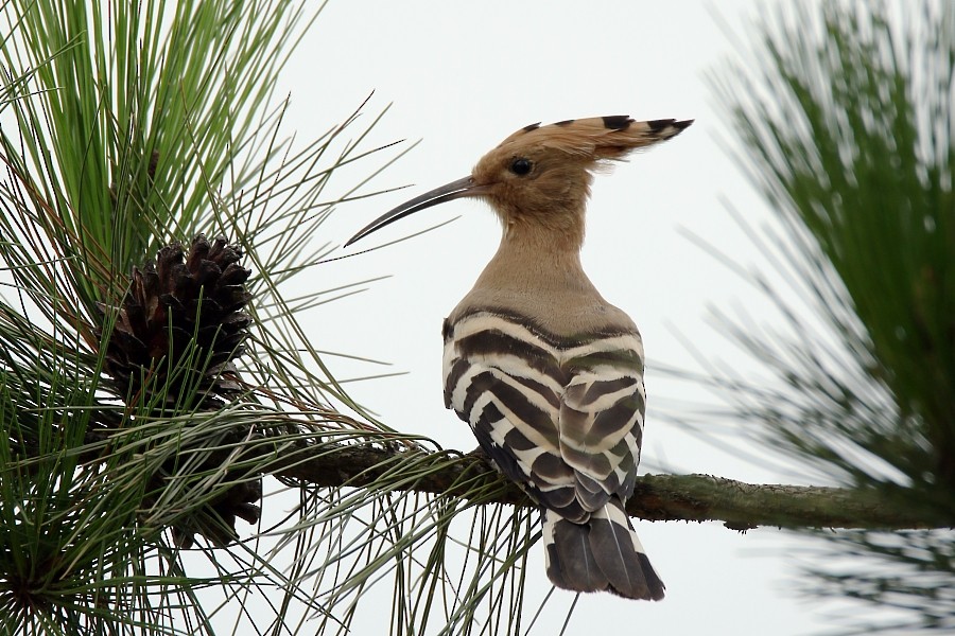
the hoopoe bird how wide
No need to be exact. 0.08 m.
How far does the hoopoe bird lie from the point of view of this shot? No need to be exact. 0.70 m.
